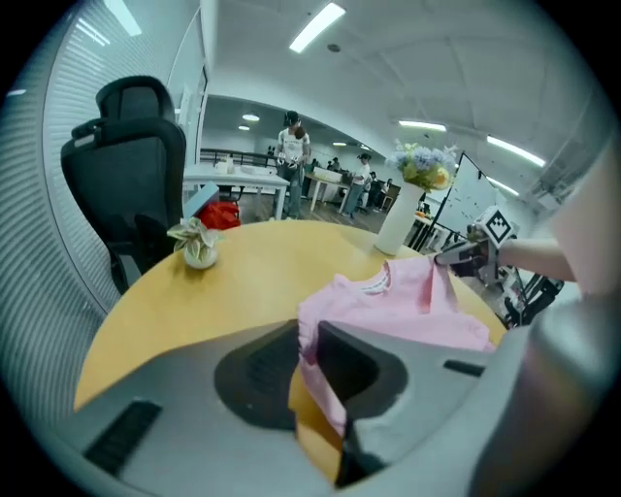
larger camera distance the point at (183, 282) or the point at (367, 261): the point at (367, 261)
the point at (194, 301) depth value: 182 mm
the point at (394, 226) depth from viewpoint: 432 mm
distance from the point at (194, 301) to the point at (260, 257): 157 mm
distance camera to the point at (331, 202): 4390 mm
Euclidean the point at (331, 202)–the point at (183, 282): 4544 mm
